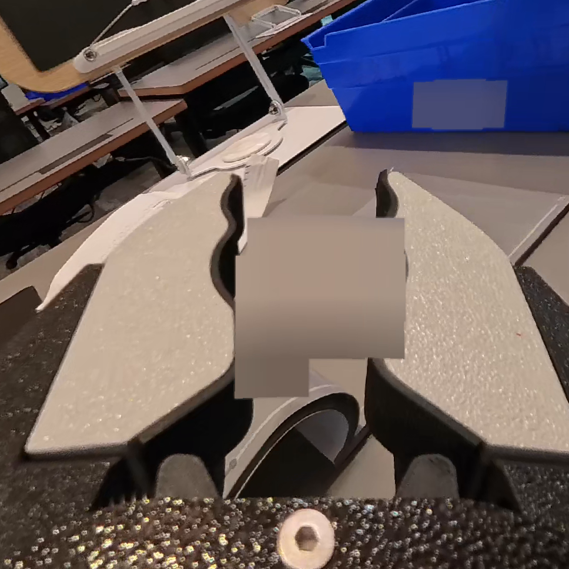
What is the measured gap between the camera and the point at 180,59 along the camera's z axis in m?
2.224

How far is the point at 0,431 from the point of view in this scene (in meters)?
0.069

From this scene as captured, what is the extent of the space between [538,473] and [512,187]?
26.8 cm

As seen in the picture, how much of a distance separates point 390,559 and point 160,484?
28 mm

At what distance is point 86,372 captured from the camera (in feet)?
0.248

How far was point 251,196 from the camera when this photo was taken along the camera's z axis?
0.391m

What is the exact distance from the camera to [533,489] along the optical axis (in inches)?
2.36

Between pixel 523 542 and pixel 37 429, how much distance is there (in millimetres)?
61

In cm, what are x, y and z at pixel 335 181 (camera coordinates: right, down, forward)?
(4.5, -9.2, 39.3)

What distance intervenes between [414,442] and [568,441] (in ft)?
0.067

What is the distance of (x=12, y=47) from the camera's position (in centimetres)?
43.1

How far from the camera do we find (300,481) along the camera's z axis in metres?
0.201

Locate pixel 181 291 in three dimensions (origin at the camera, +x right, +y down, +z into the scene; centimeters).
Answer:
(-1.8, 0.0, 8.8)

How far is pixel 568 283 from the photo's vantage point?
217 millimetres

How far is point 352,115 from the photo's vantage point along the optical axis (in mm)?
439

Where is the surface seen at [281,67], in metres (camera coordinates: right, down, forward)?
(-0.011, -0.961, 1.949)
